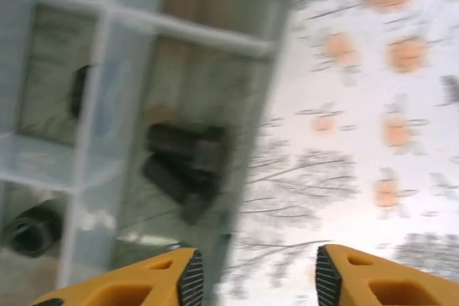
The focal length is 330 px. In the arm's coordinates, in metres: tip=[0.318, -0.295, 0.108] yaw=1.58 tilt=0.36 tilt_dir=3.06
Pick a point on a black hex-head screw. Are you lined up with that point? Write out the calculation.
Black hex-head screw: pixel (202, 149)
Going straight down, the gripper lands at: (254, 186)
Error right in the picture ≈ -0.025 m
Error up in the picture ≈ 0.025 m
Picture right, in the arm's axes = (cos(yaw), sin(yaw)) = (cos(1.58), sin(1.58)) = (-0.009, 1.000)
Picture up, in the arm's axes = (-sin(yaw), cos(yaw)) = (-1.000, -0.009)
Move = error right × picture right + error up × picture up = -0.025 × (-0.009, 1.000) + 0.025 × (-1.000, -0.009) = (-0.025, -0.025) m
Goal = tip + move = (0.318, -0.295) + (-0.025, -0.025) = (0.293, -0.320) m
Length of the move = √((-0.025)² + (-0.025)²) = 0.035 m
Lined up (within 0.02 m)? 0.035 ≥ 0.02, so no
